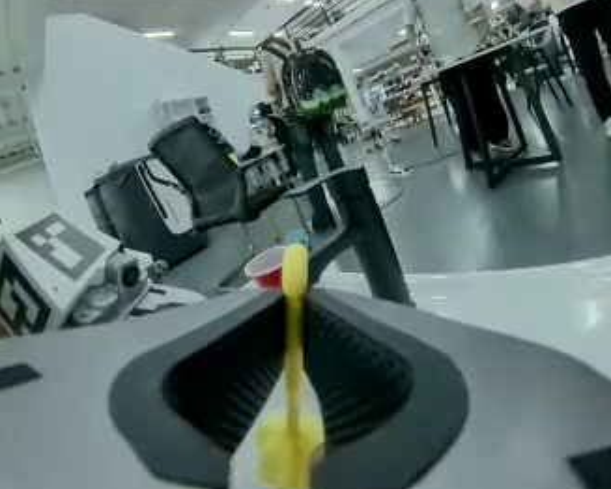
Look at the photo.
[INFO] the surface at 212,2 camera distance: 233.3 inches
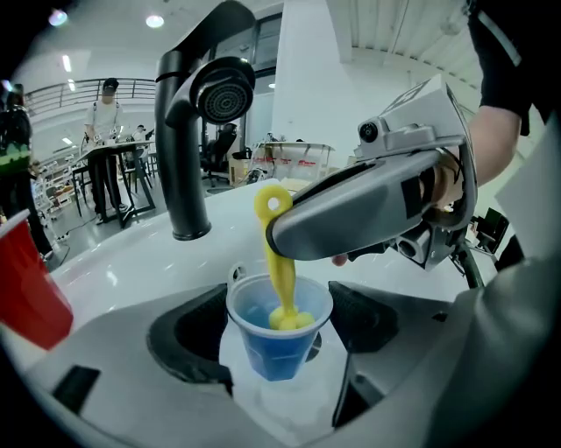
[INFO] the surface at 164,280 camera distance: 3.3 inches
